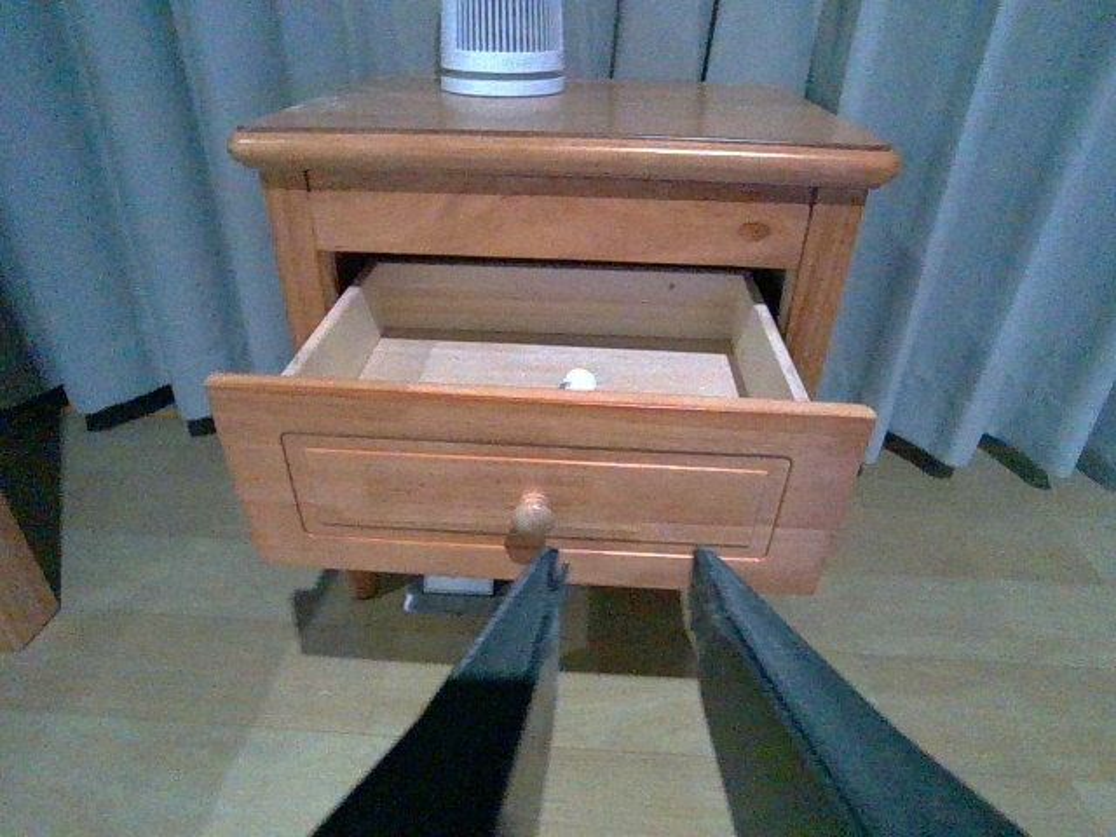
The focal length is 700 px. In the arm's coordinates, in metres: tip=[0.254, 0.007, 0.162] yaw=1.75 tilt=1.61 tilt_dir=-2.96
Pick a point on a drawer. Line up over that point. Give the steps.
Drawer: pixel (415, 443)
Spot straight below the gripper: below the image
Offset right in the image ≈ -0.084 m
Offset up in the image ≈ 0.269 m
Image right, in the arm's axes = (cos(yaw), sin(yaw)) = (cos(1.75), sin(1.75)) = (-0.178, 0.984)
Image up, in the arm's axes = (-sin(yaw), cos(yaw)) = (-0.984, -0.178)
Move = offset right × image right + offset up × image up = -0.084 × (-0.178, 0.984) + 0.269 × (-0.984, -0.178) = (-0.250, -0.131) m
Target = tip + move = (0.254, 0.007) + (-0.250, -0.131) = (0.004, -0.124) m
Length of the move = √((-0.250)² + (-0.131)²) = 0.282 m
Lined up to begin with (within 0.02 m)? 0.282 ≥ 0.02, so no
